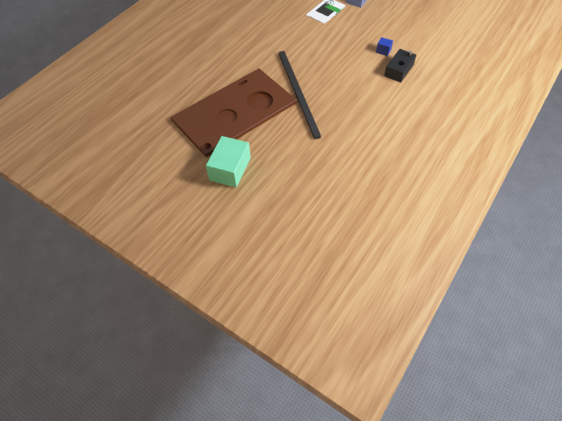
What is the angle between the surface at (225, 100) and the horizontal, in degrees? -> 0
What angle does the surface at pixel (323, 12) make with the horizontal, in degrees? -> 0
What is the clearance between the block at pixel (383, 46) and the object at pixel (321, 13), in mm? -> 141
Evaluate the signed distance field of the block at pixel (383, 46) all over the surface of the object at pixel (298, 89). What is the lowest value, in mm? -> 189
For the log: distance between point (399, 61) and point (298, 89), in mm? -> 216
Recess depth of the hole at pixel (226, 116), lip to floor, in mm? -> 4
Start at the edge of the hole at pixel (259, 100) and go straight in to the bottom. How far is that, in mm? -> 7
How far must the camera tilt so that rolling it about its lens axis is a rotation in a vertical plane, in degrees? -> 57
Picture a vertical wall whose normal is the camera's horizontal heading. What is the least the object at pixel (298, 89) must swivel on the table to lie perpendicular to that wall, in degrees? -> 14
